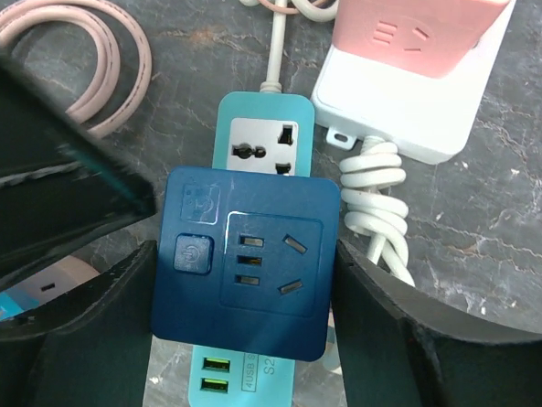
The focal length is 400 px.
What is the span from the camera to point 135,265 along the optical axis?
0.372 feet

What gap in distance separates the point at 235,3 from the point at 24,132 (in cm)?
17.5

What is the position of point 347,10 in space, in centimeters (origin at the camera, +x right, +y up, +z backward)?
(3.2, 8.2, -16.8)

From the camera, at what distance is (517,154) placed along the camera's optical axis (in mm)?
222

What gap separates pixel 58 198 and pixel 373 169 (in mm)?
143

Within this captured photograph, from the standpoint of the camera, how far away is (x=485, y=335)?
0.065 m

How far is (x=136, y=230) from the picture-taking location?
0.731 feet

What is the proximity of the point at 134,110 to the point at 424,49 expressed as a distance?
0.153 meters

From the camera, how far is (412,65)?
190 millimetres

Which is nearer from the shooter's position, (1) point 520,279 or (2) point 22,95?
(2) point 22,95

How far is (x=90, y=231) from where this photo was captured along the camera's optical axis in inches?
4.73

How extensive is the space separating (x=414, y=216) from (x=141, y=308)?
0.158 m

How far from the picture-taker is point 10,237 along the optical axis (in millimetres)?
99

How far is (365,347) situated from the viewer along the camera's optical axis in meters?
0.102

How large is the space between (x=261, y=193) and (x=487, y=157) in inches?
6.05

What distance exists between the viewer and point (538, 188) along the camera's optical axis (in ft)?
0.719

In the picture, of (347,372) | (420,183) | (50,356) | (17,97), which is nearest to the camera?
(50,356)

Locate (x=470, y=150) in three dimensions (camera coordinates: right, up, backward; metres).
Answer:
(0.109, 0.029, -0.223)

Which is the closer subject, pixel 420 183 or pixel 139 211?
pixel 139 211

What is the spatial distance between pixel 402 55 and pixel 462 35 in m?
0.029

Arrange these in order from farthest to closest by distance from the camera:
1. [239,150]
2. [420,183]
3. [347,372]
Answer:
[420,183], [239,150], [347,372]

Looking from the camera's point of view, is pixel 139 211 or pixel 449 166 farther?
pixel 449 166

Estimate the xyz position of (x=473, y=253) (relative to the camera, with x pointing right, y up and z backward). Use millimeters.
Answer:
(108, -27, -216)
